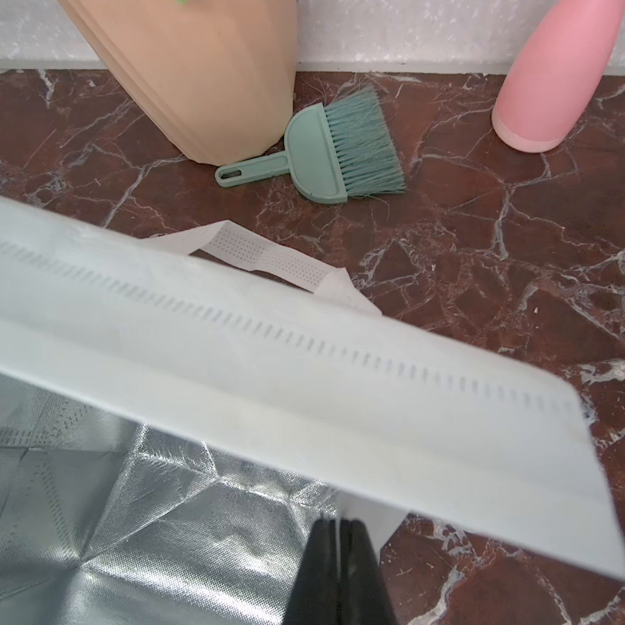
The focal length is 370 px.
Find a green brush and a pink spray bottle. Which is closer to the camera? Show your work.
Green brush: at (335, 146), depth ≈ 40.9 cm
Pink spray bottle: at (553, 72), depth ≈ 33.8 cm
Depths: 33.8 < 40.9
Answer: pink spray bottle
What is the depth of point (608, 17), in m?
0.301
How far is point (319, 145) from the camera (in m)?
0.411
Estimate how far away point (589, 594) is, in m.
0.286
